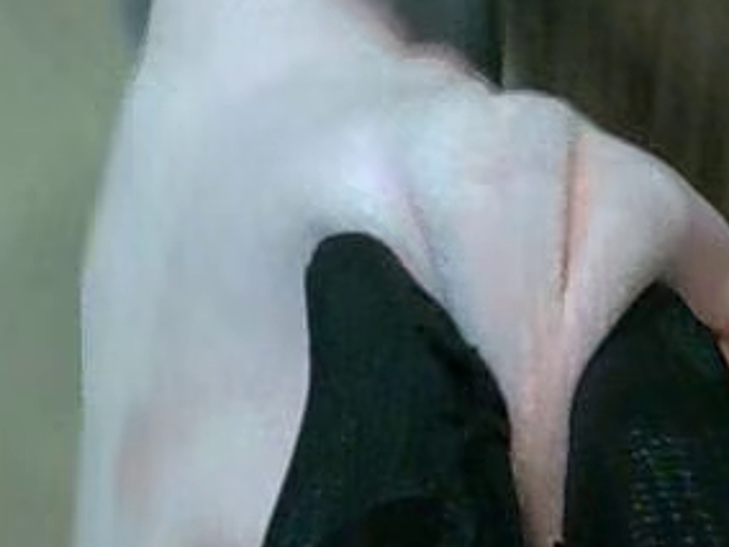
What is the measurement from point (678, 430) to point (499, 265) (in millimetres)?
20

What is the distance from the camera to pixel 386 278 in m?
0.084

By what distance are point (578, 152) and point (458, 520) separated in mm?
38

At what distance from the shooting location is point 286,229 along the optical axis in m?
0.112

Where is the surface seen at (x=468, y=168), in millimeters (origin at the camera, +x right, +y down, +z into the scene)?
(9, -9, 86)

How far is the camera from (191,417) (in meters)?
0.130

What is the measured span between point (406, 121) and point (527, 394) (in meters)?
0.033

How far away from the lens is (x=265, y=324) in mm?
118

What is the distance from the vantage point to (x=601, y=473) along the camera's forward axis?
0.065 m

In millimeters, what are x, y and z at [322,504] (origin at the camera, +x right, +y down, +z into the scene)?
(-2, 14, 65)

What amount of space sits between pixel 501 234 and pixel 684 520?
2.8cm

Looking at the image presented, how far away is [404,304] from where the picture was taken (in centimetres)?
7.9

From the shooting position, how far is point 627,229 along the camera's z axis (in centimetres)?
8.1

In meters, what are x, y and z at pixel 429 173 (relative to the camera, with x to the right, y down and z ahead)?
(0.006, -0.009, 0.089)

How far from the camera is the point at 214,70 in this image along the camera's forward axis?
19.9cm

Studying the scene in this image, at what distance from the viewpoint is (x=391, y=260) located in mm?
88
